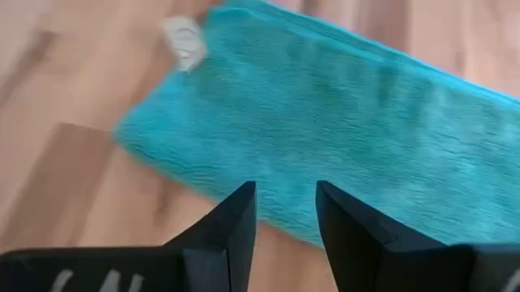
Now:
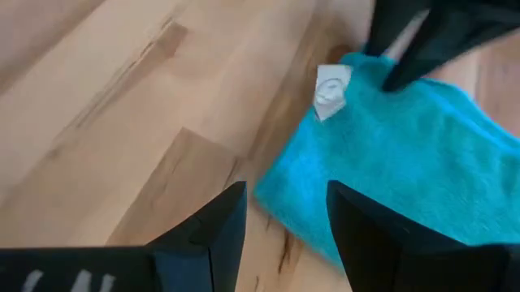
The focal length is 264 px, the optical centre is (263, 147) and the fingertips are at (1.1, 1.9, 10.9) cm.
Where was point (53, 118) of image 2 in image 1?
out of view
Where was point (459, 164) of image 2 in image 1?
[331, 85]
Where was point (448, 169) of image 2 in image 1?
[320, 92]
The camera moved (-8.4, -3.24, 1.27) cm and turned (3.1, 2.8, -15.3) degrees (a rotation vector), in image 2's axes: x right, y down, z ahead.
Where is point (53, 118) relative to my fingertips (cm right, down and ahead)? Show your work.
Match in image 1: out of view, so can't triangulate
Depth by eye ≈ 13.7 cm
Right of the camera = (x - centre x) * depth / focal length = (53 - 263) * 13.7 / 264 = -10.9 cm
Down from the camera = (y - centre y) * depth / focal length = (118 - 147) * 13.7 / 264 = -1.5 cm
Offset = (right, down, depth) - fingertips = (-10.9, -1.5, 13.7) - (1.1, 1.9, 10.9) = (-12.0, -3.4, 2.8) cm
Between the fingers? no
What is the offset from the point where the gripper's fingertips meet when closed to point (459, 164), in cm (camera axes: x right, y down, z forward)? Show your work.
Match in image 1: (331, 85)
Lens distortion: small
Corrected for the turn = (331, 85) rotated by (-3.1, -2.8, 15.3) degrees = (329, 118)
Disparity in x = 329 - 459 = -130 px
Pixels from centre = 329 - 263 = 66 px
Depth = (focal length * move right - pixels from centre * move ahead) / disparity = (264 * (-8.4) - 66 * 1.27) / (-130) = (-2217.6 - 83.82) / (-130) = -2301.42 / (-130) = 17.7 cm
Right of the camera ≈ 13.3 cm
Down from the camera ≈ 1.2 cm
Offset = (right, down, depth) - fingertips = (13.3, 1.2, 17.7) - (1.1, 1.9, 10.9) = (12.2, -0.7, 6.8) cm
Between the fingers? no
